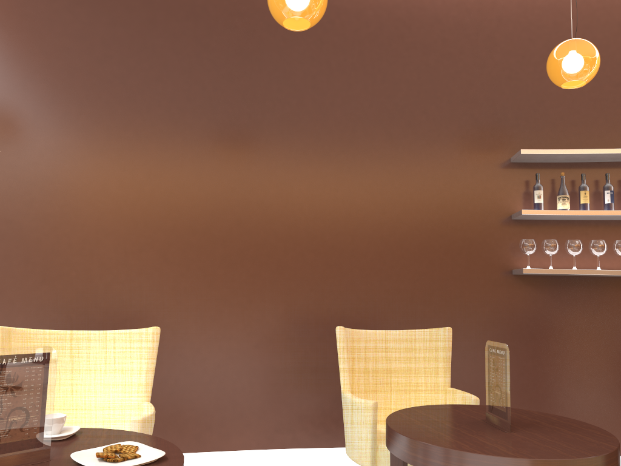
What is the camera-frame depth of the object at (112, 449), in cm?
166.6
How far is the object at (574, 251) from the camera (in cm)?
392.2
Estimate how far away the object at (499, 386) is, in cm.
220.3
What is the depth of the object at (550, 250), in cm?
394.4
